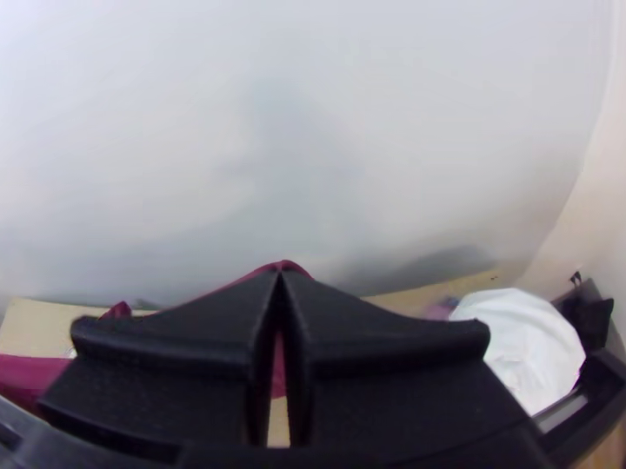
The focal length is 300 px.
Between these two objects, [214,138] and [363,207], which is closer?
[214,138]

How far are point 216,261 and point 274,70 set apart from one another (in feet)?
1.061

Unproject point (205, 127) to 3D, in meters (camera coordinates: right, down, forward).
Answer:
(-0.124, -0.124, 0.316)

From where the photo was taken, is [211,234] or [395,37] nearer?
[395,37]

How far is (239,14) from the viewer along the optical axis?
23.0 cm

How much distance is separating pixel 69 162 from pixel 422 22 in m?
0.493

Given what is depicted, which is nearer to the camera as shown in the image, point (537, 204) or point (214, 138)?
point (214, 138)

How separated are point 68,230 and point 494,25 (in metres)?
0.727

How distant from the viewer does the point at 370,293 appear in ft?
2.034

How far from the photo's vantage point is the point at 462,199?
473 mm

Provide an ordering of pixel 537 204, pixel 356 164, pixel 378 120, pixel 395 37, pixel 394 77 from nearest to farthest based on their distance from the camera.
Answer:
pixel 395 37 → pixel 394 77 → pixel 378 120 → pixel 356 164 → pixel 537 204

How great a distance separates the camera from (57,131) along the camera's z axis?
268 mm

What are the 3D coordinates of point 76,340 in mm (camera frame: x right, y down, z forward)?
(-36, 18, 34)

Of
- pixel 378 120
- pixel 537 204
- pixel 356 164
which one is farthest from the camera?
pixel 537 204

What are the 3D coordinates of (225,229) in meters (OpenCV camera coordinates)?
(-0.131, -0.006, 0.437)

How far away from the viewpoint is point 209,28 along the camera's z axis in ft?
0.768

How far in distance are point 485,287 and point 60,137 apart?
29.12 inches

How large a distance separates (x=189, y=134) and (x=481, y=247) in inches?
24.03

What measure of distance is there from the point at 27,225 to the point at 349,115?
1.927ft

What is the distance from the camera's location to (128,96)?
0.266 m

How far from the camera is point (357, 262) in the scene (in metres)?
0.539

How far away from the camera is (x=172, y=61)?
0.824 ft

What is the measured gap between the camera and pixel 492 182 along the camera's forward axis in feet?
1.505
